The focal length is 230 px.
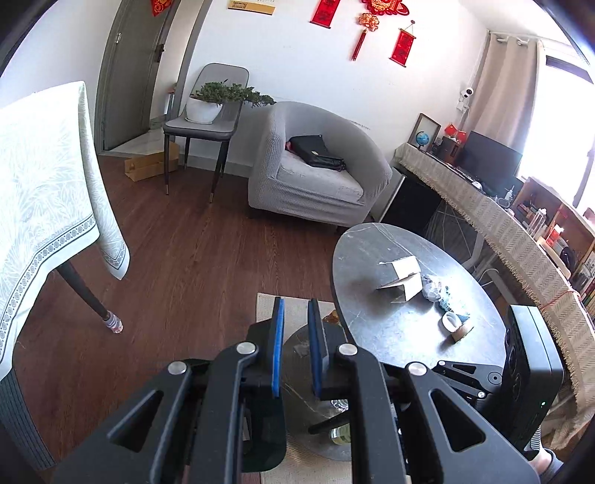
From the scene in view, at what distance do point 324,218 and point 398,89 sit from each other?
120.7cm

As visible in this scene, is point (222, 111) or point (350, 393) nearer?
point (350, 393)

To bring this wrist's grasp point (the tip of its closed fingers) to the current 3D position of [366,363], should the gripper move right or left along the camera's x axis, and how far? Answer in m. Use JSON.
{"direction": "right", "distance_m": 0.026}

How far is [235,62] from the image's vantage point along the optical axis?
1.14 meters

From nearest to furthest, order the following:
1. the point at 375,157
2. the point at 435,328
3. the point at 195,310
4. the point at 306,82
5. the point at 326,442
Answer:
the point at 435,328, the point at 326,442, the point at 195,310, the point at 375,157, the point at 306,82

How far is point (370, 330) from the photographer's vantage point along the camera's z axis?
259 mm

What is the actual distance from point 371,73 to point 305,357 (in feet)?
5.79

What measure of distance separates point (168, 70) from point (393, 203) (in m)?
2.72

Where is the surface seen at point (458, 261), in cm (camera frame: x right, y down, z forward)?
(121.9, 11.0, 139.2)

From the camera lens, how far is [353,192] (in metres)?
1.18

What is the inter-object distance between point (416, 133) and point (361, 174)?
82.1 cm

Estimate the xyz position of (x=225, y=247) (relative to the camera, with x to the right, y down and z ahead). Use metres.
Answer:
(-0.332, 0.005, 1.044)

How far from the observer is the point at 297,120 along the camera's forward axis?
1.31 metres

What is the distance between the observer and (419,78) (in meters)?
1.22

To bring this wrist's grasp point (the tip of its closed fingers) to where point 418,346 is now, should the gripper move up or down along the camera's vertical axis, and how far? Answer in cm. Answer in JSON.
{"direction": "down", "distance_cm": 10.1}

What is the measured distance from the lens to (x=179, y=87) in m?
1.18

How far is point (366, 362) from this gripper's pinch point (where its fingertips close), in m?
0.06

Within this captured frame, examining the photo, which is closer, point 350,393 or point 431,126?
point 350,393

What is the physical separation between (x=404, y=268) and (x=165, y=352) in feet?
2.32

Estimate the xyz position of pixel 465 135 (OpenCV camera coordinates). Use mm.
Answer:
(1447, -943, 1368)

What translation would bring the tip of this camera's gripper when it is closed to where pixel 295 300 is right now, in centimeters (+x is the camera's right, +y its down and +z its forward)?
(0.1, 18.9, 80.3)

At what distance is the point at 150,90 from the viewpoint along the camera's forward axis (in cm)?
168.0

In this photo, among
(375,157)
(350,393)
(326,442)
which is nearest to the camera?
(350,393)

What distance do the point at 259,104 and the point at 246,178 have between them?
24.06 inches

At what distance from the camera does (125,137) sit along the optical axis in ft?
5.45

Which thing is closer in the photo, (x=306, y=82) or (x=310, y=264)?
(x=310, y=264)

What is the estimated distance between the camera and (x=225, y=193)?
1431 millimetres
